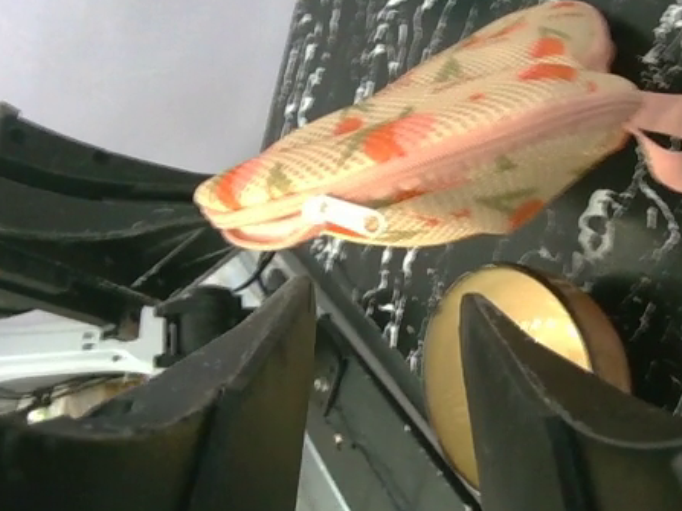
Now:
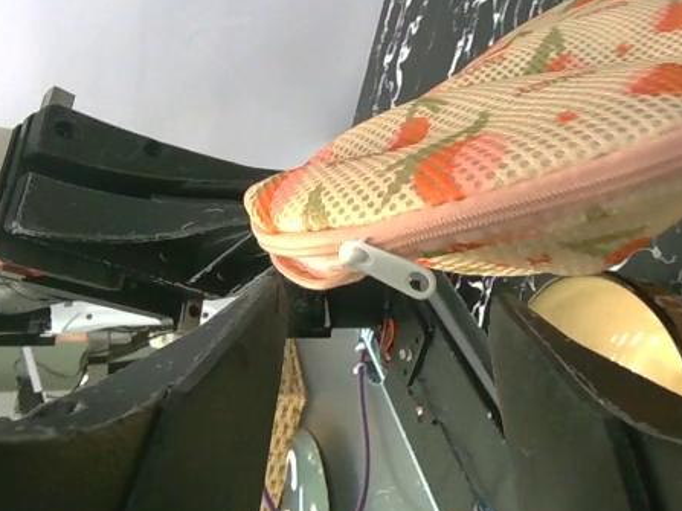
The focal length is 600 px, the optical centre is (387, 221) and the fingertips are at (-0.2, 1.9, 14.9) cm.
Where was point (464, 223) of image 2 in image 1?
[406, 172]
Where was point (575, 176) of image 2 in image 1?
[489, 131]
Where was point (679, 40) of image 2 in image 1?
[550, 61]
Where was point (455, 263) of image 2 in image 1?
[395, 219]
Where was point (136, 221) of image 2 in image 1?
[90, 220]
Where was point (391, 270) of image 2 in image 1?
[349, 215]
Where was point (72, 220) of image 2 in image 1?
[29, 217]
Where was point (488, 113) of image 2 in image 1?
[411, 105]
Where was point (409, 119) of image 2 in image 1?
[343, 119]
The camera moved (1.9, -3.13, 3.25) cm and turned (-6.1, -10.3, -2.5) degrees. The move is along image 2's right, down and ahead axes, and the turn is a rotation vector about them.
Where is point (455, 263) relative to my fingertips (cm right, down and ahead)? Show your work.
Same point in image 1: (395, 219)
Lens distortion: small
With the camera's turn undone = (395, 219) rotated by (6.1, 10.3, 2.5) degrees = (506, 157)
Shift in y = 157 - 263 = -106 px
Pixels from centre = 157 - 221 = -64 px
Depth = (focal length · move down - pixels from centre · move ahead) / shift = (600 · (-3.13) - (-64) · 3.25) / (-106) = (-1878 - (-208)) / (-106) = -1670 / (-106) = 15.8 cm
Right of the camera = (x - centre x) · depth / focal length = (455 - 387) · 15.8 / 600 = 1.8 cm
Down from the camera = (y - centre y) · depth / focal length = (263 - 221) · 15.8 / 600 = 1.1 cm
Offset = (right, down, depth) - fingertips = (1.8, 1.1, 15.8) - (-0.2, 1.9, 14.9) = (2.0, -0.8, 0.9) cm
Is that point where the fingertips would close? maybe
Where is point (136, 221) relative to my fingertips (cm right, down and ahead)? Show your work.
Same point in image 1: (90, 220)
Lens distortion: small
With the camera's turn undone = (90, 220) rotated by (6.1, 10.3, 2.5) degrees = (215, 148)
Shift in x = 215 - 136 = 79 px
Pixels from centre = 215 - 387 = -172 px
Depth = (focal length · move right - pixels from centre · move ahead) / shift = (600 · 1.9 - (-172) · 3.25) / 79 = (1140 - (-559)) / 79 = 1699 / 79 = 21.5 cm
Right of the camera = (x - centre x) · depth / focal length = (136 - 387) · 21.5 / 600 = -9.0 cm
Down from the camera = (y - centre y) · depth / focal length = (221 - 221) · 21.5 / 600 = 0.0 cm
Offset = (right, down, depth) - fingertips = (-9.0, 0.0, 21.5) - (-0.2, 1.9, 14.9) = (-8.8, -1.9, 6.6) cm
Is that point where the fingertips would close? no
